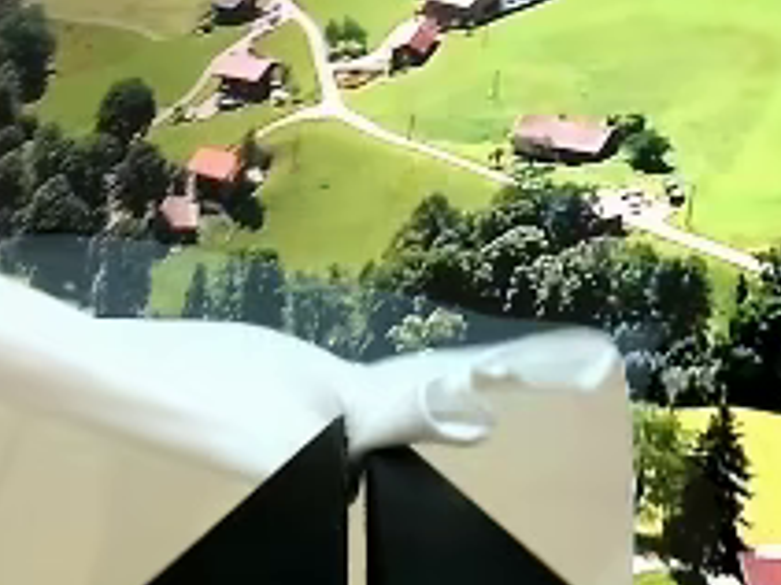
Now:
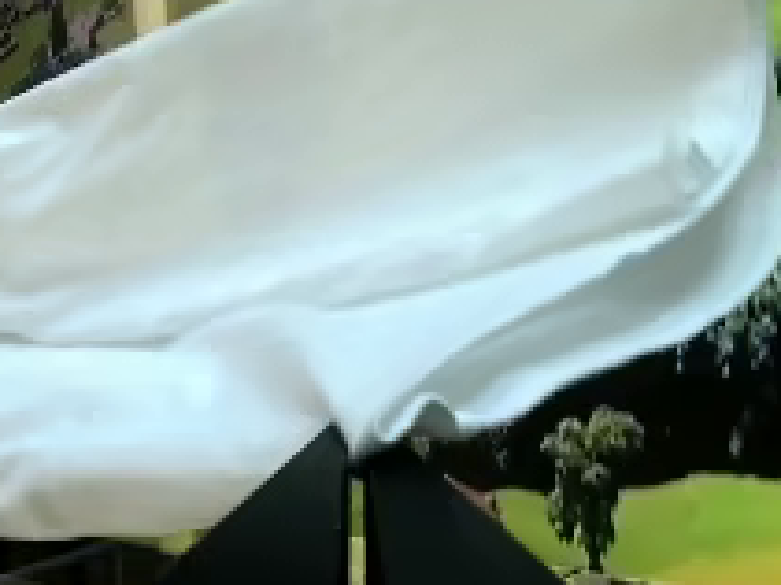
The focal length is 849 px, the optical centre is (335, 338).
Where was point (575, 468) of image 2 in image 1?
out of view
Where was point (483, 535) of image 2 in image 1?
on the gripper
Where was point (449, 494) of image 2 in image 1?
on the gripper
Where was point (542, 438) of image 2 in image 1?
out of view
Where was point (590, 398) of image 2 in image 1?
out of view
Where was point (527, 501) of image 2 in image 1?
out of view
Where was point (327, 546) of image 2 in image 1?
on the gripper
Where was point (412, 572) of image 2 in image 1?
on the gripper
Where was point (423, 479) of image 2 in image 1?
on the gripper
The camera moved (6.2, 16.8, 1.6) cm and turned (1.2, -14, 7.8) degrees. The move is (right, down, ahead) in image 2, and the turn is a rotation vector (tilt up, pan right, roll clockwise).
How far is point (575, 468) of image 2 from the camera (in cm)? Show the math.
In image 1: out of view, so can't triangulate
Depth ≈ 32.0 cm
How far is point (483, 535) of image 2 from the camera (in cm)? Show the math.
In image 1: it moves with the camera, so can't triangulate
Depth ≈ 11.4 cm
